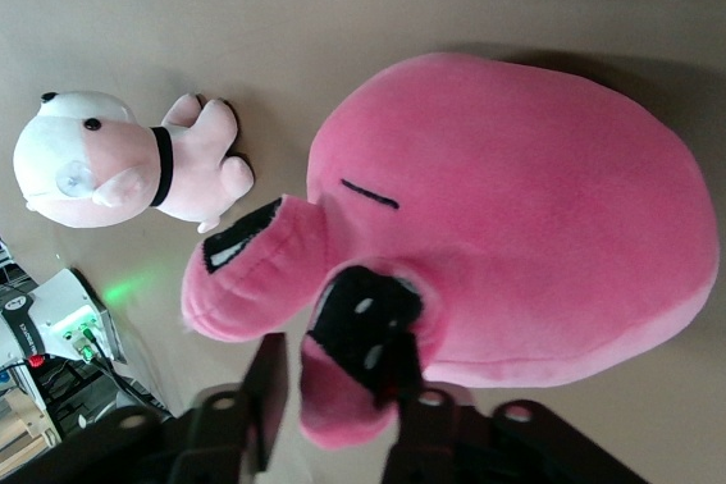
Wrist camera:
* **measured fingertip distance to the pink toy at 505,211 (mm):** 75
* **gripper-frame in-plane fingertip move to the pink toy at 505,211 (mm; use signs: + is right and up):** (57, 48)
